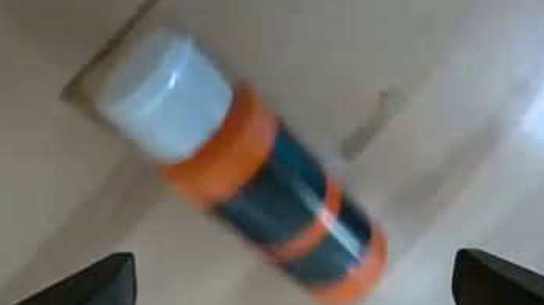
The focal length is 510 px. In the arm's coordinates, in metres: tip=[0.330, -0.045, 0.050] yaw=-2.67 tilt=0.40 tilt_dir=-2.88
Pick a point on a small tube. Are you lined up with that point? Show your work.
Small tube: at (239, 186)
Spot straight below the gripper: (253, 213)
Offset right in the image ≈ -0.004 m
Offset up in the image ≈ 0.009 m
Image right, in the arm's axes = (cos(yaw), sin(yaw)) = (cos(-2.67), sin(-2.67)) = (-0.891, -0.454)
Image up, in the arm's axes = (-sin(yaw), cos(yaw)) = (0.454, -0.891)
Move = offset right × image right + offset up × image up = -0.004 × (-0.891, -0.454) + 0.009 × (0.454, -0.891) = (0.008, -0.006) m
New position = tip + move = (0.330, -0.045) + (0.008, -0.006) = (0.338, -0.051) m
Distance to move = √(0.008² + (-0.006)²) = 0.010 m
Lined up (within 0.02 m)? 0.010 < 0.02, so yes
